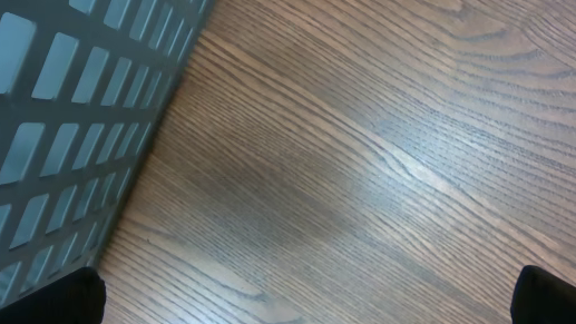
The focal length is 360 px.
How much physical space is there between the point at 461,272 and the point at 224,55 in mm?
263

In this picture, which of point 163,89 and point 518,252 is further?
point 518,252

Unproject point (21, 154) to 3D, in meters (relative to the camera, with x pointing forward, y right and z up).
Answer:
(0.139, -0.102, 0.003)

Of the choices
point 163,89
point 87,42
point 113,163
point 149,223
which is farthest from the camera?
point 149,223

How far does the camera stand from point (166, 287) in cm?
31.6

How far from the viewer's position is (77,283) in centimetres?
8.4

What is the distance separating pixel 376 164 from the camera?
0.291 meters

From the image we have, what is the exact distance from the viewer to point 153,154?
30.9cm

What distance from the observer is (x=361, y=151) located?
0.292 meters

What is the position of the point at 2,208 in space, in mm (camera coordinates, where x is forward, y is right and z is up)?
(143, -112, -18)

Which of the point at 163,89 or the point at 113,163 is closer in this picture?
the point at 113,163

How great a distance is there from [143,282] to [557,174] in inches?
13.95

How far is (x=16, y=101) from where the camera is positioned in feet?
0.408

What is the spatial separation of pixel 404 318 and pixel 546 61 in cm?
23.4

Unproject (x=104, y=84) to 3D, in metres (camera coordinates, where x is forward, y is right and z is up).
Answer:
(0.174, -0.088, 0.037)

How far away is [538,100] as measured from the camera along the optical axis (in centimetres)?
27.5

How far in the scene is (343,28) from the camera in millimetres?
287

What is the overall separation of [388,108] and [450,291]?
158 millimetres

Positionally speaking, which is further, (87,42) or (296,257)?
(296,257)

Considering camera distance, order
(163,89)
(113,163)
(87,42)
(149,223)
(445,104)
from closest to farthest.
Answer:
(87,42) → (113,163) → (163,89) → (445,104) → (149,223)

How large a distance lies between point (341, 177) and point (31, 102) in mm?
215

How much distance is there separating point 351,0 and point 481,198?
0.189 meters

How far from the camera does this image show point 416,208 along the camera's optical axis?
0.290 metres
